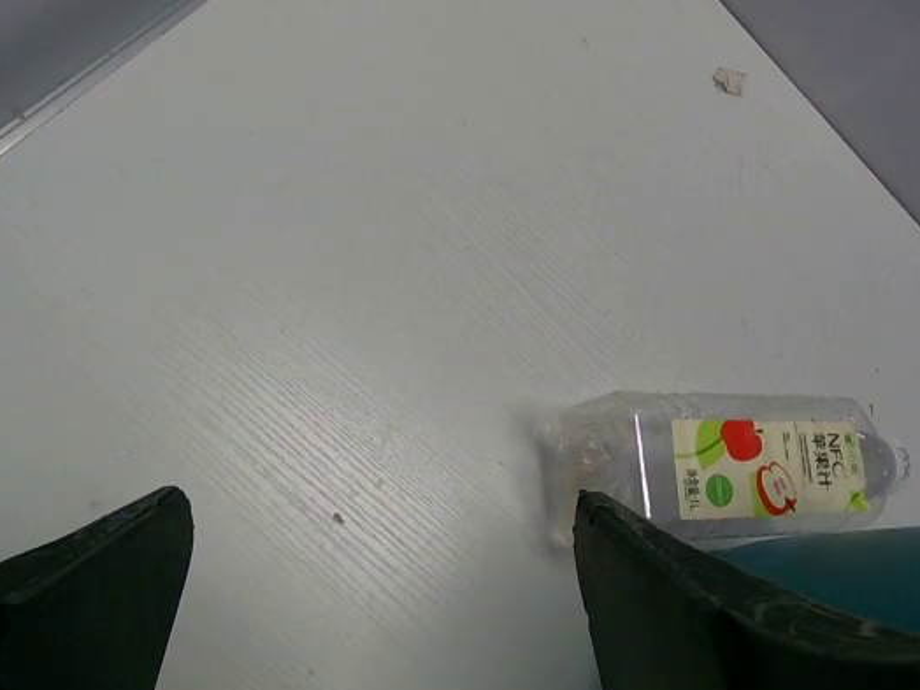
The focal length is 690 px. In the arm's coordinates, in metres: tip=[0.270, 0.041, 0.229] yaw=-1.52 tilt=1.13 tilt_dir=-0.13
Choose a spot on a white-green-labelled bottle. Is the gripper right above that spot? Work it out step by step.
White-green-labelled bottle: pixel (734, 460)
Spot straight below the gripper: (245, 544)
Gap right in the image ≈ 0.232 m
Gap up in the image ≈ 0.043 m
Image right, in the arm's axes = (cos(yaw), sin(yaw)) = (cos(-1.52), sin(-1.52)) = (0.051, -0.999)
Image up, in the arm's axes = (-sin(yaw), cos(yaw)) = (0.999, 0.051)
Move = gap right × image right + gap up × image up = 0.232 × (0.051, -0.999) + 0.043 × (0.999, 0.051) = (0.055, -0.230) m
New position = tip + move = (0.270, 0.041) + (0.055, -0.230) = (0.325, -0.189) m
Distance to move = √(0.055² + (-0.230)²) = 0.236 m
Lined up (within 0.02 m)? 0.236 ≥ 0.02, so no
